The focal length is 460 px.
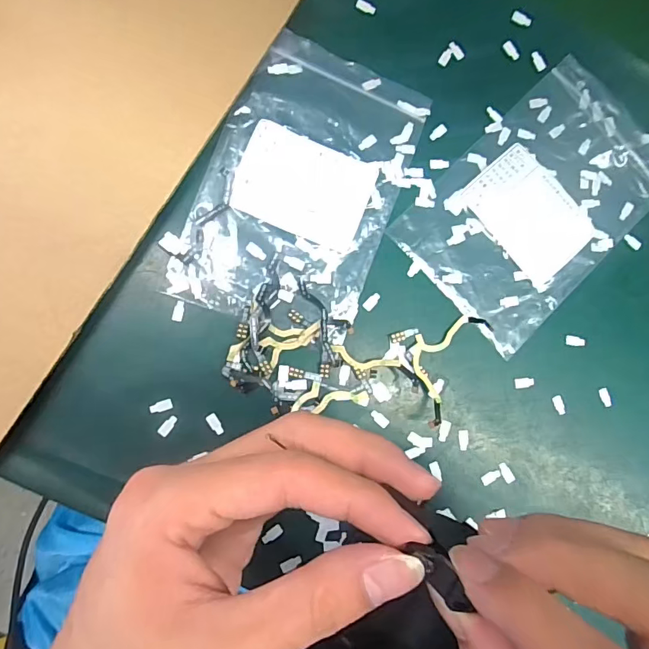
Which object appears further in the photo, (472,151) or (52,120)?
(472,151)

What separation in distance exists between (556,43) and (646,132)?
2.95 inches

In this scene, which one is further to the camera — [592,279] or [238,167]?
[592,279]

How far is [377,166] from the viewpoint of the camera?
25.6cm

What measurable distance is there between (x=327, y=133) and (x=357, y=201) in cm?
4.0

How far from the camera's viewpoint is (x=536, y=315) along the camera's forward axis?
262mm

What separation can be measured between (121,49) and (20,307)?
14.0 centimetres

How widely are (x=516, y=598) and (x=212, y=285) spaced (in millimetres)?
186

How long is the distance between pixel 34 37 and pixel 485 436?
315 mm

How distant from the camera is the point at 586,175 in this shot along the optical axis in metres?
0.272

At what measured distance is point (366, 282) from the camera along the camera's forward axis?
9.96 inches

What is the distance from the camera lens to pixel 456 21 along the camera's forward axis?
0.268 m

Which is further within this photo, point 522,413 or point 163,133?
point 522,413

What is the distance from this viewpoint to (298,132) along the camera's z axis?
25.1cm

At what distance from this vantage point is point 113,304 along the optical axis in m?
0.232

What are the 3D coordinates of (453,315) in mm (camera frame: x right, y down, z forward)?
(72, -5, 259)

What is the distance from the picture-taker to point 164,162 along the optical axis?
0.763 ft

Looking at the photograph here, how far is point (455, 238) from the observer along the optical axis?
0.261 m

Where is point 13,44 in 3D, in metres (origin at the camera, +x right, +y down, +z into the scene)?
(-0.157, -0.141, 0.235)

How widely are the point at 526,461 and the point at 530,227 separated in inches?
5.20

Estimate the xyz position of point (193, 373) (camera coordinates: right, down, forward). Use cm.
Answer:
(-6.8, 2.5, 24.0)
